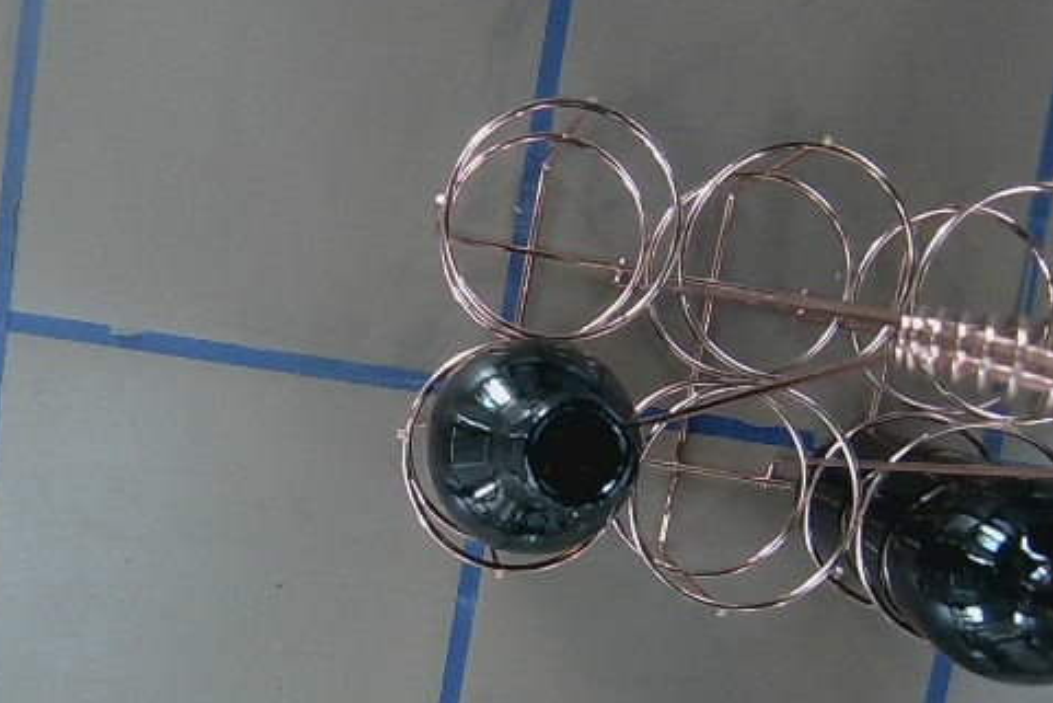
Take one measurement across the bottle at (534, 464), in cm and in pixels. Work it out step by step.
Physical span ≈ 7.1 cm
Endpoints: (534, 340), (534, 552)
Apparent span = 552 − 340 = 212 px
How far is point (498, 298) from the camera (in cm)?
48.4
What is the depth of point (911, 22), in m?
0.47
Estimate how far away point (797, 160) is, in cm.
47.1
